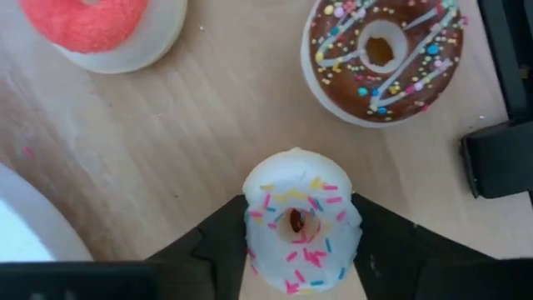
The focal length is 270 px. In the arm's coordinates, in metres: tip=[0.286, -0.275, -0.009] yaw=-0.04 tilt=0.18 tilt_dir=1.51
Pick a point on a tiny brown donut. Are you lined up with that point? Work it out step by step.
Tiny brown donut: at (383, 50)
Where the gripper would land: (293, 199)
Error right in the image ≈ 0.027 m
Error up in the image ≈ 0.055 m
Image right, in the arm's axes = (cos(yaw), sin(yaw)) = (cos(-0.04), sin(-0.04)) = (0.999, -0.040)
Image up, in the arm's axes = (-sin(yaw), cos(yaw)) = (0.040, 0.999)
Move = error right · image right + error up · image up = 0.027 · (0.999, -0.040) + 0.055 · (0.040, 0.999) = (0.029, 0.054) m
Target = tip + move = (0.286, -0.275) + (0.029, 0.054) = (0.315, -0.221) m
Distance to move = √(0.029² + 0.054²) = 0.061 m
Lined up (within 0.02 m)? 0.061 ≥ 0.02, so no
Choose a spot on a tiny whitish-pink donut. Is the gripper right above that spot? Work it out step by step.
Tiny whitish-pink donut: at (301, 224)
Where the gripper would land: (293, 199)
Error right in the image ≈ 0.002 m
Error up in the image ≈ -0.005 m
Image right, in the arm's axes = (cos(yaw), sin(yaw)) = (cos(-0.04), sin(-0.04)) = (0.999, -0.040)
Image up, in the arm's axes = (-sin(yaw), cos(yaw)) = (0.040, 0.999)
Move = error right · image right + error up · image up = 0.002 · (0.999, -0.040) + (-0.005) · (0.040, 0.999) = (0.002, -0.005) m
Target = tip + move = (0.286, -0.275) + (0.002, -0.005) = (0.288, -0.280) m
Distance to move = √(0.002² + (-0.005)²) = 0.005 m
Lined up (within 0.02 m)? 0.005 < 0.02, so yes
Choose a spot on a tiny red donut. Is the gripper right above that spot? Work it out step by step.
Tiny red donut: at (92, 21)
Where the gripper would land: (293, 199)
Error right in the image ≈ -0.060 m
Error up in the image ≈ 0.062 m
Image right, in the arm's axes = (cos(yaw), sin(yaw)) = (cos(-0.04), sin(-0.04)) = (0.999, -0.040)
Image up, in the arm's axes = (-sin(yaw), cos(yaw)) = (0.040, 0.999)
Move = error right · image right + error up · image up = -0.060 · (0.999, -0.040) + 0.062 · (0.040, 0.999) = (-0.057, 0.064) m
Target = tip + move = (0.286, -0.275) + (-0.057, 0.064) = (0.229, -0.211) m
Distance to move = √((-0.057)² + 0.064²) = 0.086 m
Lined up (within 0.02 m)? 0.086 ≥ 0.02, so no
